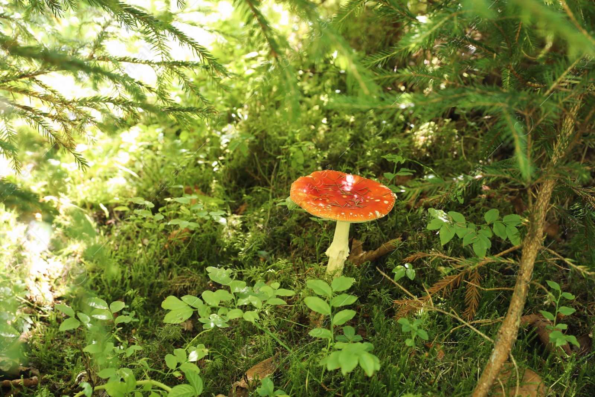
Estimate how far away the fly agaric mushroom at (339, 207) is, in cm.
84.0
